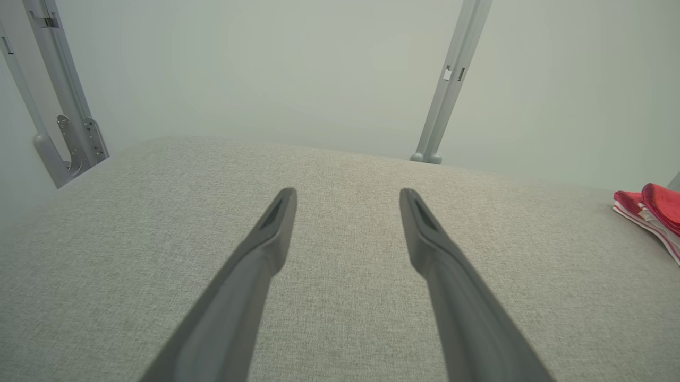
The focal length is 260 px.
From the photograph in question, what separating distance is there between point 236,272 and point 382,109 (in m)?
0.703

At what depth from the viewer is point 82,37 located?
555 mm

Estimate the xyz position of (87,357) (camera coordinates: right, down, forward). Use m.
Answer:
(-0.167, 0.116, 0.158)

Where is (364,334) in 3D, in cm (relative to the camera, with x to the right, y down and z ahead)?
(1.9, 11.7, 19.7)

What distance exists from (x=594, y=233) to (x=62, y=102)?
111.0 centimetres

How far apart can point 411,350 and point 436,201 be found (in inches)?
8.06

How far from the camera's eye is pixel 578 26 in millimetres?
589

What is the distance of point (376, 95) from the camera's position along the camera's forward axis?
27.31 inches

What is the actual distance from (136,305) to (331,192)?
0.218m

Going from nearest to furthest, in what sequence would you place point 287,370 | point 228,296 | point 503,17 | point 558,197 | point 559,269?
1. point 228,296
2. point 287,370
3. point 559,269
4. point 558,197
5. point 503,17

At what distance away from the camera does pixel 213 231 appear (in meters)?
0.256

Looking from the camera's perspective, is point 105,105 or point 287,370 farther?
point 105,105

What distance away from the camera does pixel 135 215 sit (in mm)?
261

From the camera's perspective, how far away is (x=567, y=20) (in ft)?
1.914

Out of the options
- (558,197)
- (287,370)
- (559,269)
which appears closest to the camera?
(287,370)

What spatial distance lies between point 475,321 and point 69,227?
347 millimetres

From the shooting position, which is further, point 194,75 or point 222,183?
point 194,75

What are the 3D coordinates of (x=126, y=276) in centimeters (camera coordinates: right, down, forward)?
(-17.7, 7.8, 20.6)

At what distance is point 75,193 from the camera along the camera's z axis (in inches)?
11.03

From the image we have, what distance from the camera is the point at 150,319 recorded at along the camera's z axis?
18.2 centimetres

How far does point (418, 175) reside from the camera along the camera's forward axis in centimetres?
40.7

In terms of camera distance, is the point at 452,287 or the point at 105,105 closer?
the point at 452,287

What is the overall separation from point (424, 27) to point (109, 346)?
742 millimetres
